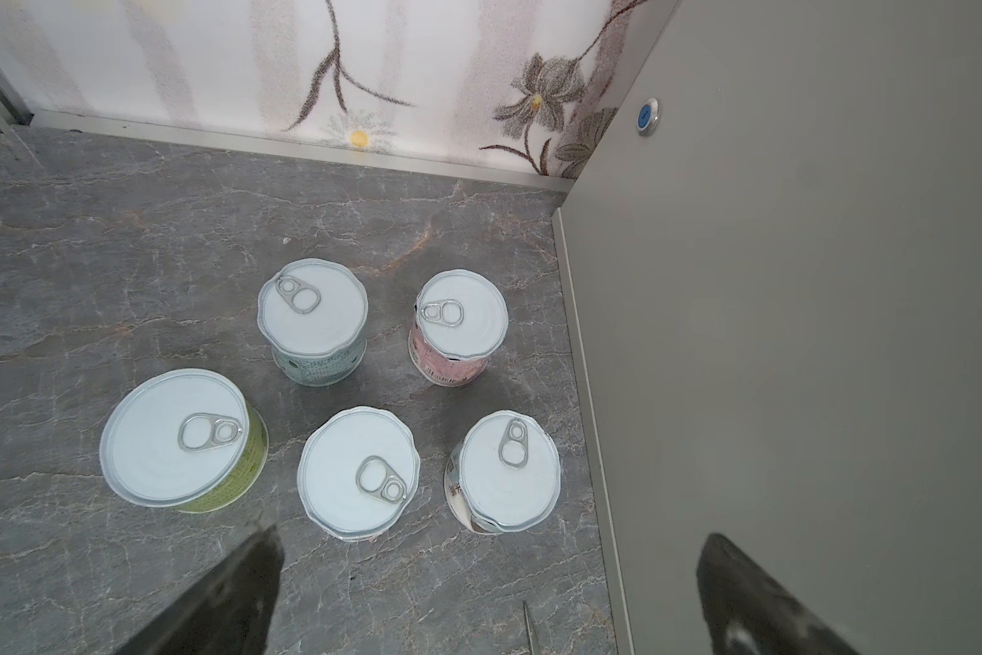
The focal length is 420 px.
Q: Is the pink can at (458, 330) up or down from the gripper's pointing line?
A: Down
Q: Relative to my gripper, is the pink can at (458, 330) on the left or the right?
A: Left
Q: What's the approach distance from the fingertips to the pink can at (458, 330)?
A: 227 mm
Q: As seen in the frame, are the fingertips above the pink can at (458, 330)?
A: No
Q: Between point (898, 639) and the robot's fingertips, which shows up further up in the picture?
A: The robot's fingertips
